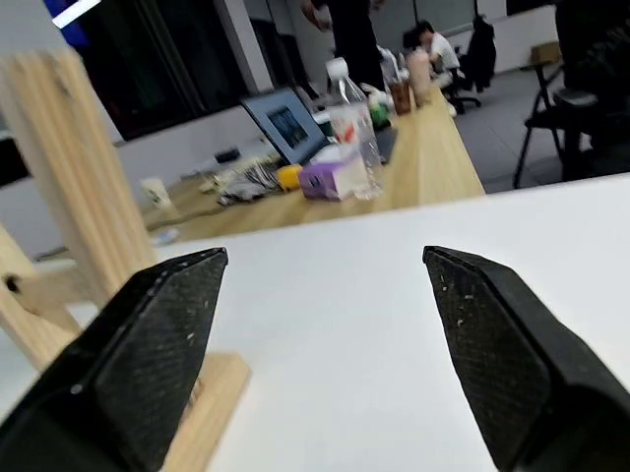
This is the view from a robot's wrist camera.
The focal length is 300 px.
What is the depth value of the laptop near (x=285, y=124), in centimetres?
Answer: 88.6 centimeters
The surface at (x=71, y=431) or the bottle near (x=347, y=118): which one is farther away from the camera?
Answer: the bottle near (x=347, y=118)
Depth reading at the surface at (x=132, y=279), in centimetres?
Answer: 6.9 centimeters
